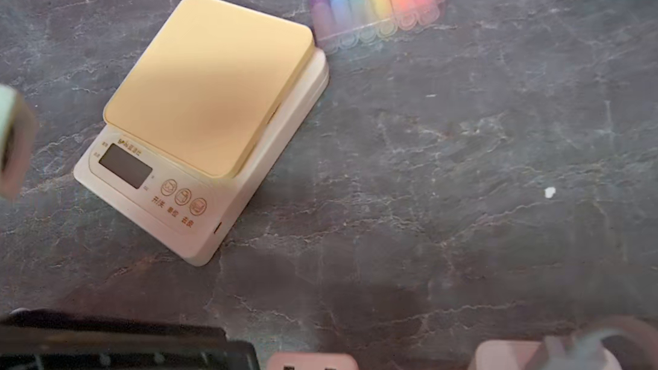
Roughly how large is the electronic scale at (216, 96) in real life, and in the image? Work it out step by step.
Actual size ~ 17.0 cm
Opposite edges: (133, 219), (269, 15)
Size in the image = sqrt((269 - 133)**2 + (219 - 15)**2) = 245 px
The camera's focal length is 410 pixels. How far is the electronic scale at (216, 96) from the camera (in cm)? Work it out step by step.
Distance = focal length * actual size / size in the image = 410 * 17.0 / 245 = 28.4 cm
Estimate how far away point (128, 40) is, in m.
0.38
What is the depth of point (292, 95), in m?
0.29
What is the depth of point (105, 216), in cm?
31.8
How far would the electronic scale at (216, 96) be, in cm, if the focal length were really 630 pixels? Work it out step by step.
Distance = focal length * actual size / size in the image = 630 * 17.0 / 245 = 43.7 cm
